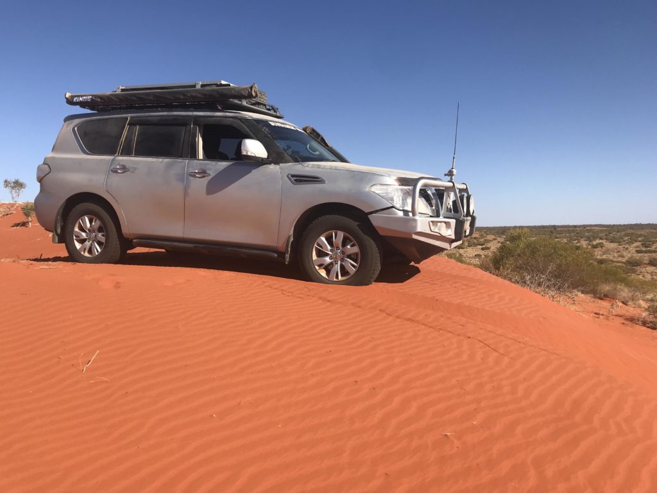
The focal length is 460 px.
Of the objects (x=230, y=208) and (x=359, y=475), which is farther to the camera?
(x=230, y=208)

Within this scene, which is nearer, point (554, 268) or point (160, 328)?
point (160, 328)

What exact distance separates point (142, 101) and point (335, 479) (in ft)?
18.0

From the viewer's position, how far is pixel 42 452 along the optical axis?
239 centimetres

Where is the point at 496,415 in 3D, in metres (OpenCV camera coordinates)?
(1.07, 1.07, 2.90)

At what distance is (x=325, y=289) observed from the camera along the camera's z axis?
16.6 ft

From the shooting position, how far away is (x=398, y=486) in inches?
89.0

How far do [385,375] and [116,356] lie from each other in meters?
1.97

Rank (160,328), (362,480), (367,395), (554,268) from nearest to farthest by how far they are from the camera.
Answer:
(362,480) < (367,395) < (160,328) < (554,268)

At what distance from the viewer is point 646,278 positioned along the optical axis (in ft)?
65.2

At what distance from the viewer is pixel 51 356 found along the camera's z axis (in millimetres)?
3354

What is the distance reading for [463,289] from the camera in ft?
21.2

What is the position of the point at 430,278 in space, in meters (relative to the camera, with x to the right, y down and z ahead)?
(1.50, 0.47, 6.74)

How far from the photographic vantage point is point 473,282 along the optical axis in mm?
7125

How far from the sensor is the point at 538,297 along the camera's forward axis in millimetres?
7371

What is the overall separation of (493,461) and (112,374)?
246 centimetres

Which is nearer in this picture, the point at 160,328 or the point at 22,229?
the point at 160,328

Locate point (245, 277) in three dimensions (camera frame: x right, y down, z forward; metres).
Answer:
(-1.00, 0.37, 5.48)

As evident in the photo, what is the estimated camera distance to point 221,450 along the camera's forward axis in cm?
244

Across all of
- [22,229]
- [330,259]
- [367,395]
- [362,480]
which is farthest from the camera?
[22,229]

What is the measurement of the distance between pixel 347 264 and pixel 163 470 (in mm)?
3211

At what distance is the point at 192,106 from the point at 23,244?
17.4 metres

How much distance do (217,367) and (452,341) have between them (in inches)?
80.9
